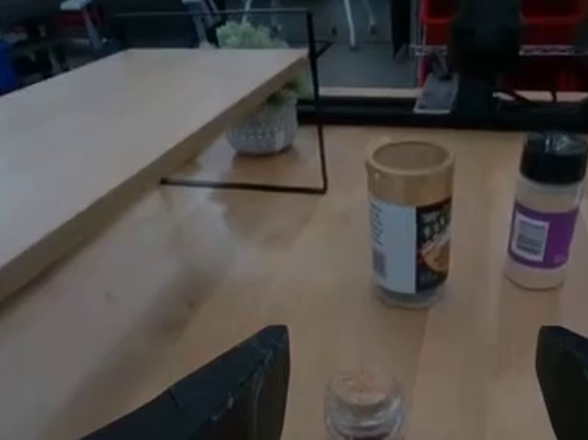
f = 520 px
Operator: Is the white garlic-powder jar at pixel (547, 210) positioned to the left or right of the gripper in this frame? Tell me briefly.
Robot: Confirmed: right.
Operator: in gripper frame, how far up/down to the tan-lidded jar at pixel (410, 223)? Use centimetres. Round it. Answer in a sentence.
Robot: The up/down offset of the tan-lidded jar at pixel (410, 223) from the tool axis, in gripper coordinates, is 4 cm down.
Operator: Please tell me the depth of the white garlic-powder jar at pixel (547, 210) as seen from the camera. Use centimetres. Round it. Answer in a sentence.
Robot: That's 36 cm.
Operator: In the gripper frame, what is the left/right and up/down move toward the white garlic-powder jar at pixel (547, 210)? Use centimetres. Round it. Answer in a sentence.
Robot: It's 11 cm right and 3 cm down in the gripper's frame.
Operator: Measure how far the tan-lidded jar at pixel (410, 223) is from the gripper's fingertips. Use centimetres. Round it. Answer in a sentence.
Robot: Distance is 23 cm.
